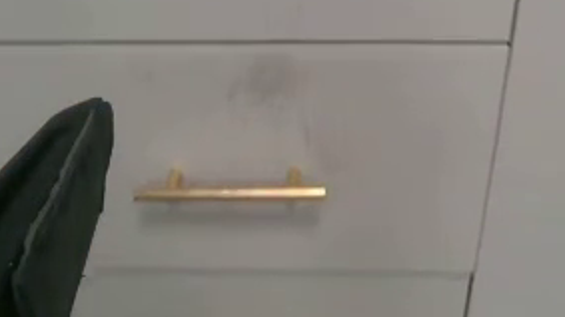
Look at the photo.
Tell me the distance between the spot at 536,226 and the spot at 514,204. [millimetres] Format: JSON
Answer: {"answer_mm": 35}
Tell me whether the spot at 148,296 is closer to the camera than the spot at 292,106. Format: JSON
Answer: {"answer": false}
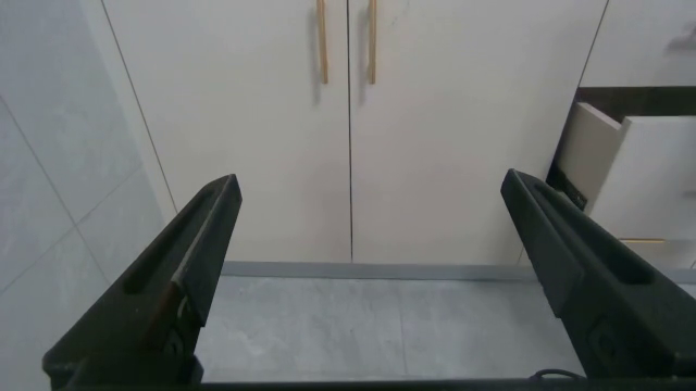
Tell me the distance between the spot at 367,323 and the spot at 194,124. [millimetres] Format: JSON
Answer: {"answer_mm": 616}
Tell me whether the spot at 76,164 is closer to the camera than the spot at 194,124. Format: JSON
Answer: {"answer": true}
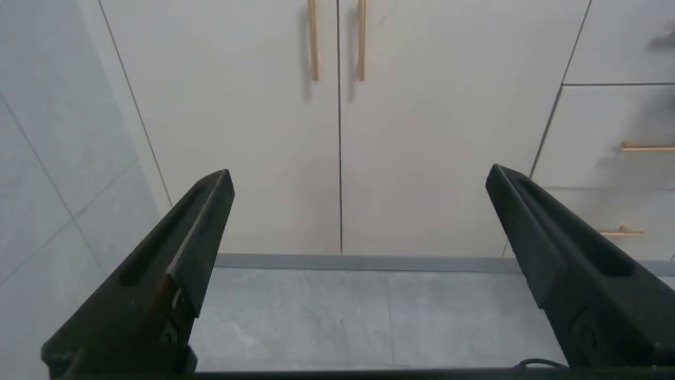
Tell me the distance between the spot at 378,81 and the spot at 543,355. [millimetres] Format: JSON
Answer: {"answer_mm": 739}
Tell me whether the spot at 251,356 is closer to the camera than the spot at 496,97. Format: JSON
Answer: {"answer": false}
